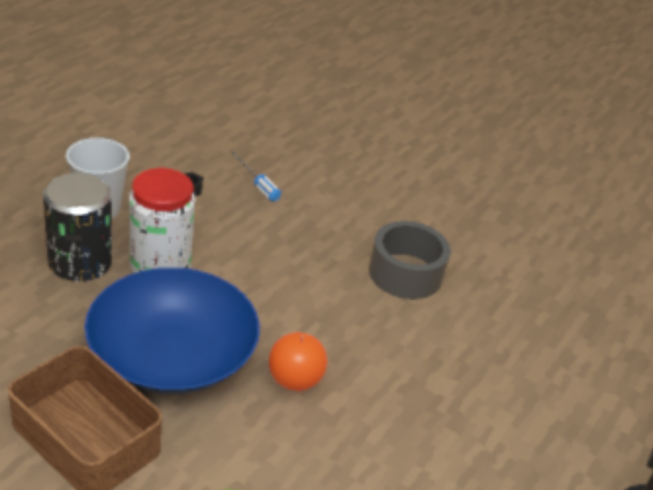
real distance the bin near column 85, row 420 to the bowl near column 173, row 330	15.6 centimetres
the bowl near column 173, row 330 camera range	109.1 centimetres
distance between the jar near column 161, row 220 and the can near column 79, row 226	9.1 centimetres
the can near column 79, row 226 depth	107.9 centimetres
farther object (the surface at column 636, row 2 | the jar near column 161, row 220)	The surface at column 636, row 2
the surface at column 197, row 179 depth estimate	129.9 centimetres
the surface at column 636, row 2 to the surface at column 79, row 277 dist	137.3 centimetres
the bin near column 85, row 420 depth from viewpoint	97.9 centimetres
